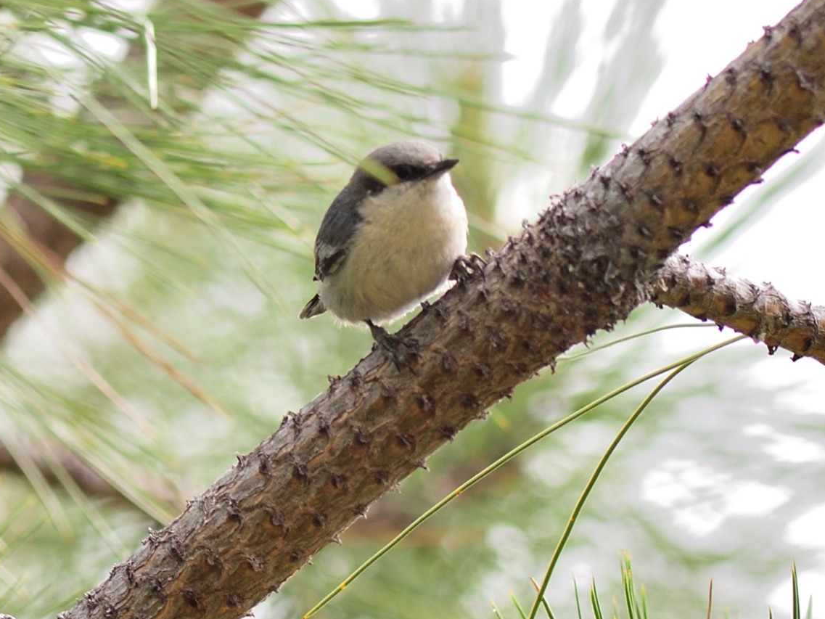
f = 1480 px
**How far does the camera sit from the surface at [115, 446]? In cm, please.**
44.7 centimetres.

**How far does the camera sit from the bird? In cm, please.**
49.2 centimetres.

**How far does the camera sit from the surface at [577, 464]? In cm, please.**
58.8 centimetres.

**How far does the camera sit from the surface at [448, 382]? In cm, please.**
37.5 centimetres.

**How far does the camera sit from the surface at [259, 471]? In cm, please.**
38.6 centimetres.

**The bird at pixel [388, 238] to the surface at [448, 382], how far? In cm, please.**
12.5 centimetres.

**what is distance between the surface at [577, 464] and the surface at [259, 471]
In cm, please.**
22.7 centimetres.

